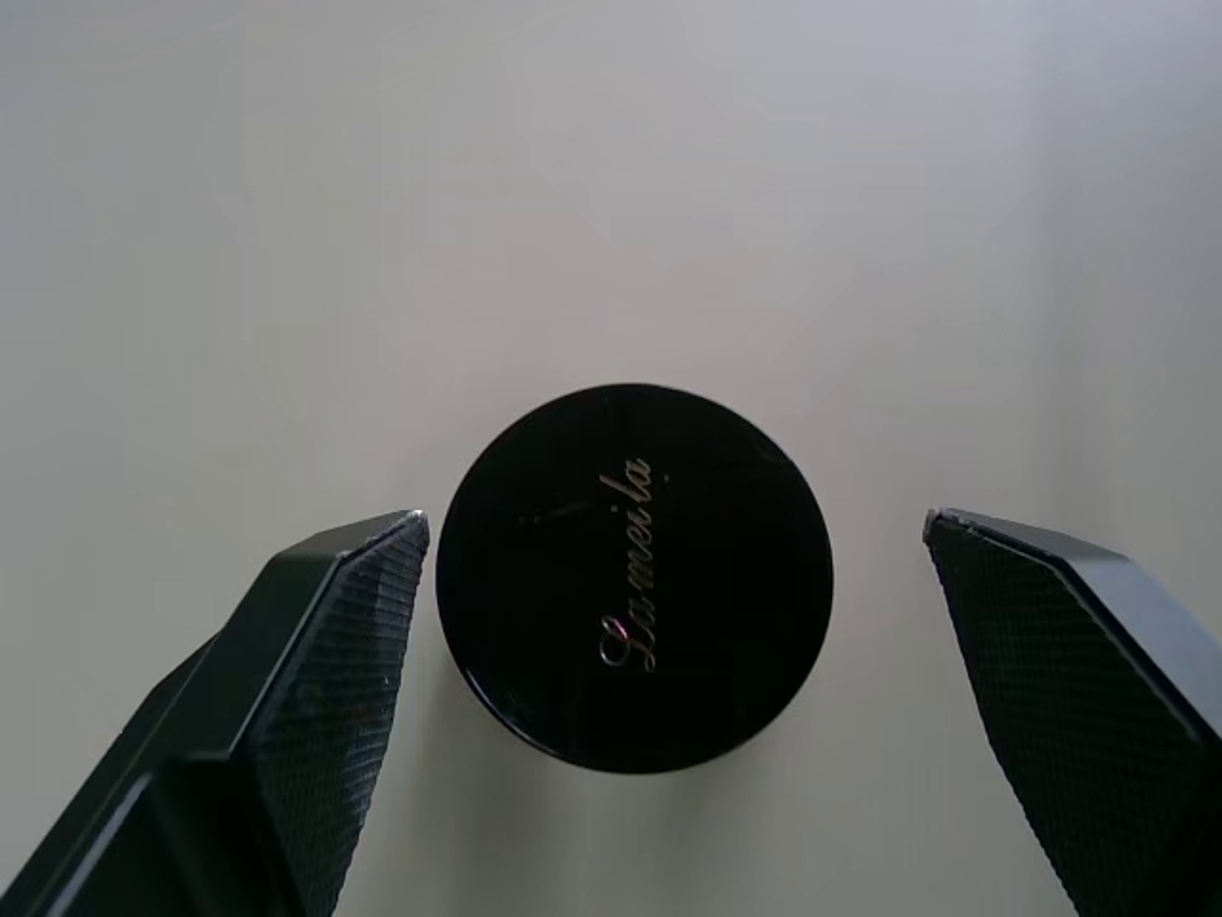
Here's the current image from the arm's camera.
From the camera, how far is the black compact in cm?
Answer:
9.2 cm
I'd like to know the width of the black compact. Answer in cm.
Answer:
4.8 cm
